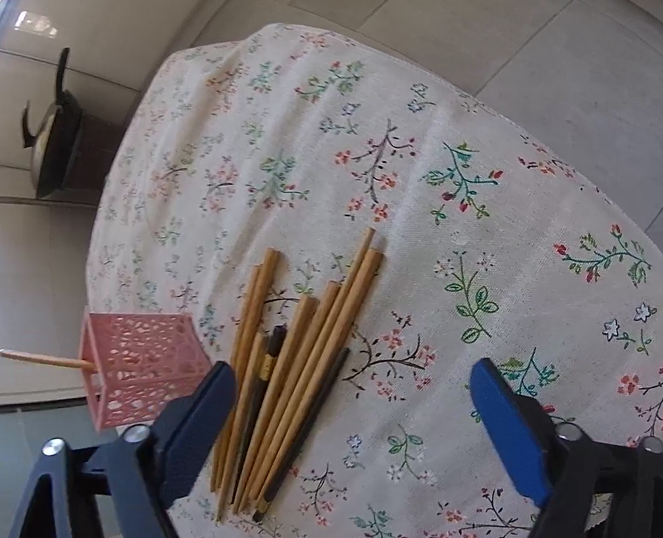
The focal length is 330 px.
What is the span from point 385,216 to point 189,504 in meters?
0.394

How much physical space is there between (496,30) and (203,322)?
0.571 metres

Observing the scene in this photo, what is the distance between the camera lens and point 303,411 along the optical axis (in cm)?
20.1

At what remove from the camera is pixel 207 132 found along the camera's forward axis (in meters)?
0.292

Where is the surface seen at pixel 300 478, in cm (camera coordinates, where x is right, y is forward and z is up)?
(-2.5, 20.7, -15.2)

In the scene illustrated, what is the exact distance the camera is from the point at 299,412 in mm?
202

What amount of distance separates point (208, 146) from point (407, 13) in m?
0.470

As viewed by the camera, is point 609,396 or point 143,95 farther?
point 143,95

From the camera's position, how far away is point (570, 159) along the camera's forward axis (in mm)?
328

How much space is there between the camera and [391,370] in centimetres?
17.5

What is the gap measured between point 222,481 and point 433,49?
64.4 centimetres

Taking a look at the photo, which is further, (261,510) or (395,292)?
(261,510)

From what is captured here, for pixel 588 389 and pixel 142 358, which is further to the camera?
pixel 142 358

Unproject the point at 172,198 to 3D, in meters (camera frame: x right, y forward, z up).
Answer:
(-0.168, 0.318, 0.075)

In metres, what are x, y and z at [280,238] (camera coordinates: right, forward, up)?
(-0.035, 0.224, 0.021)

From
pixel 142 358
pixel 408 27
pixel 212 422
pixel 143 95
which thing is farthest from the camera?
pixel 143 95

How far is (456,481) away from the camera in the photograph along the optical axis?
0.477ft

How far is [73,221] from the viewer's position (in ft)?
2.795

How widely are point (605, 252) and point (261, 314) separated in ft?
0.698

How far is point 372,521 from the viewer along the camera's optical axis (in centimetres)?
17.0

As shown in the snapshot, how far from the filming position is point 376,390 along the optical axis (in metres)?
0.180

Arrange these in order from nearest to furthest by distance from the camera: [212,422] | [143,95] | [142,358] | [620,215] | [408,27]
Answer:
[212,422]
[620,215]
[142,358]
[408,27]
[143,95]

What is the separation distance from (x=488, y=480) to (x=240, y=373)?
0.183 m
